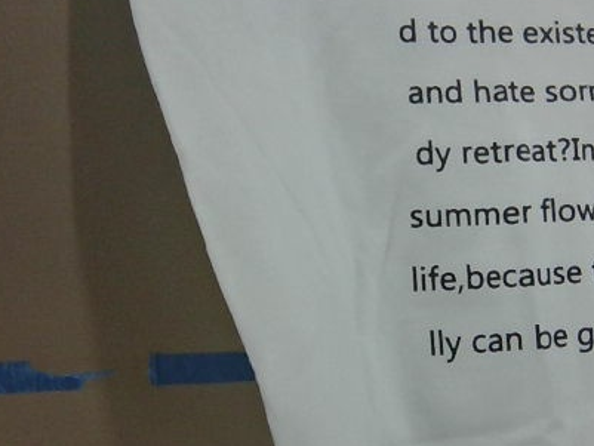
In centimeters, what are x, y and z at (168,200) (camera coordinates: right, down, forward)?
(-4.3, -0.7, 23.0)

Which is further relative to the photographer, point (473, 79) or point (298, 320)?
point (473, 79)

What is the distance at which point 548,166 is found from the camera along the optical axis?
0.811 feet

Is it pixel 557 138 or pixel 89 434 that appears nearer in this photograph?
pixel 89 434

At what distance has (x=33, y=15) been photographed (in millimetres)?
230

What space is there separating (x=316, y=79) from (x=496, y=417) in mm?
133

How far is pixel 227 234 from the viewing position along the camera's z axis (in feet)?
0.702

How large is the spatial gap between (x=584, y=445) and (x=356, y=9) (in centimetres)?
17.3

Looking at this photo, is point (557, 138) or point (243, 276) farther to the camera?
point (557, 138)

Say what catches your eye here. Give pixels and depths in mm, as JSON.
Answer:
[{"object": "shirt", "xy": [507, 433], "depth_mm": 237}]

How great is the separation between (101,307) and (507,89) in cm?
16.0

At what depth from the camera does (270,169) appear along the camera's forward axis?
224 mm

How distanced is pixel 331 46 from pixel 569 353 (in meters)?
0.137

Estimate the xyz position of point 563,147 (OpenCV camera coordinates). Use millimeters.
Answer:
(97, -28, 249)

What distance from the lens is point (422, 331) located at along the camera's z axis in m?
0.235

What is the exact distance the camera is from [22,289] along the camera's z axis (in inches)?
8.72

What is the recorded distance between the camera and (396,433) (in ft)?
0.756

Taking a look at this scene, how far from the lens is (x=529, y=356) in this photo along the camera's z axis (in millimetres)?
240
